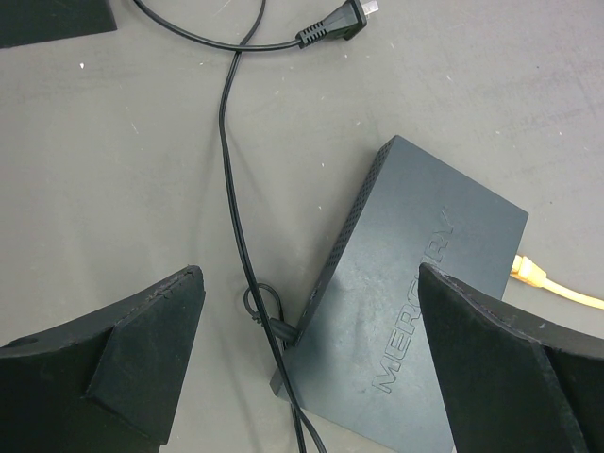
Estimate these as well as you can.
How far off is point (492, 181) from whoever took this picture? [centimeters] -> 25.5 cm
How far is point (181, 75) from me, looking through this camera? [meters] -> 0.223 m
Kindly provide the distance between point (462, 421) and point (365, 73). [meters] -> 0.216 m
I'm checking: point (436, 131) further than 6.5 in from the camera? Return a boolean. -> true
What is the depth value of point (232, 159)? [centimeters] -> 22.0 cm
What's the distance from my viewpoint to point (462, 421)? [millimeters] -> 105 mm
